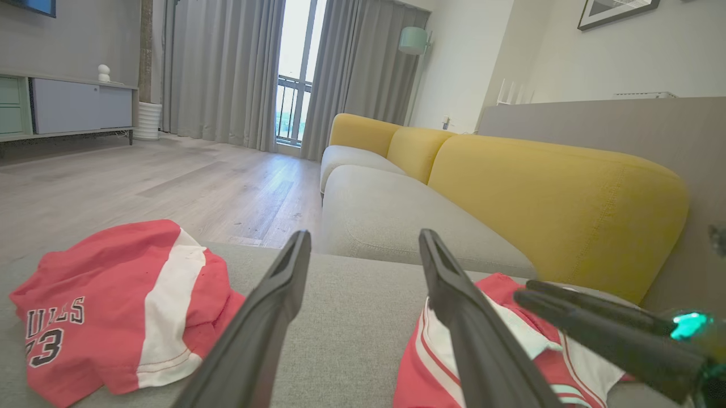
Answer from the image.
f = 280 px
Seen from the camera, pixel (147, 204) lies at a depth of 1.35 meters.
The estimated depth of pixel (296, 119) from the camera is 3.64 meters.
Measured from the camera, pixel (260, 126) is 3.46 meters away.
